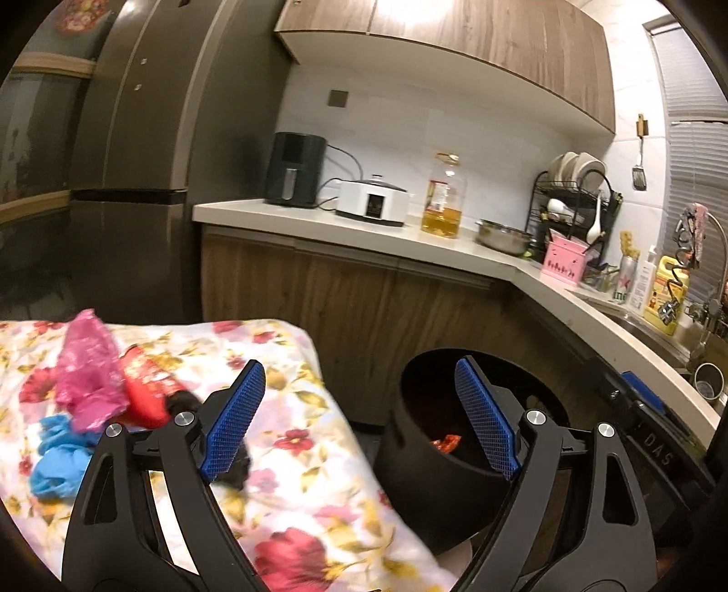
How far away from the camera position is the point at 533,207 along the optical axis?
117.1cm

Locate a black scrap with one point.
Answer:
(235, 472)

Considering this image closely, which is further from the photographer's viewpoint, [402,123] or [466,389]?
[402,123]

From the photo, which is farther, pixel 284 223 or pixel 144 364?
pixel 284 223

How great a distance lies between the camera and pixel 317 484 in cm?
21.7

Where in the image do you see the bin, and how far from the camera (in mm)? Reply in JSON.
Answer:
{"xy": [410, 460], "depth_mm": 222}

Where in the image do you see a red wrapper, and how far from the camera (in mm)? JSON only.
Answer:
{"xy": [146, 392], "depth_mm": 192}

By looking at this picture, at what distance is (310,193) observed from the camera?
3.419ft

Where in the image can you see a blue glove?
(55, 456)

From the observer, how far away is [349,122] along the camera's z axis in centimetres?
112.2

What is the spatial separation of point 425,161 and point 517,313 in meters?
0.825

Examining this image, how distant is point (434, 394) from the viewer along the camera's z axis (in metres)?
0.376

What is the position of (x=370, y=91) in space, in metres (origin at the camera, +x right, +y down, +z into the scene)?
(0.046, -0.936, 1.068)

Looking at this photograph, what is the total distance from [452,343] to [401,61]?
3.758 feet

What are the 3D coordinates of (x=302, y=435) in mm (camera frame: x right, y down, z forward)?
(-65, 162, 274)

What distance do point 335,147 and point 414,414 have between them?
117.0cm

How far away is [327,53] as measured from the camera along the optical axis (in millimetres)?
887

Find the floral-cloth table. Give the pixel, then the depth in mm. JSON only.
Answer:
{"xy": [296, 460], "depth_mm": 240}

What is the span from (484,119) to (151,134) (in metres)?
1.382

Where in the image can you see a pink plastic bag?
(87,378)

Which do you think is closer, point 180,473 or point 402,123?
point 180,473

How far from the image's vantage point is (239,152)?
0.892 m

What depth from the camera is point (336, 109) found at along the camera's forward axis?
3.621ft
